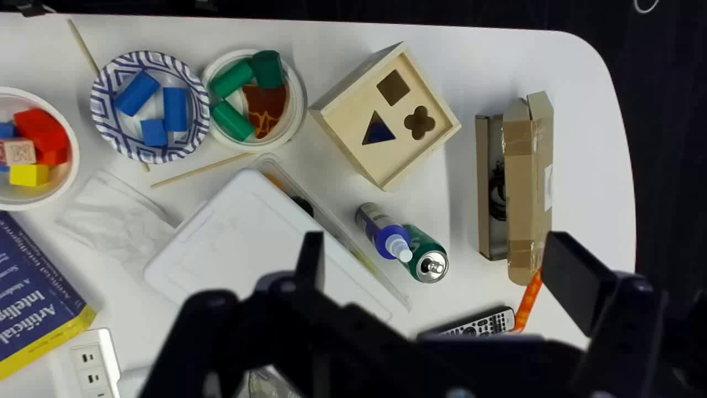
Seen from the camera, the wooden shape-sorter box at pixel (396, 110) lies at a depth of 53 centimetres.
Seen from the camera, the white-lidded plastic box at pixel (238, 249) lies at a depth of 54 centimetres.
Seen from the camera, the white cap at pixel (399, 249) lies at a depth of 53 centimetres.
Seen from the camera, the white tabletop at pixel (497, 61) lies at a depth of 70 centimetres.
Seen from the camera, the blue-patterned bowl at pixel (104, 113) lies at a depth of 55 centimetres.
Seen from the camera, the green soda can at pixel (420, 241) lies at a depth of 63 centimetres.
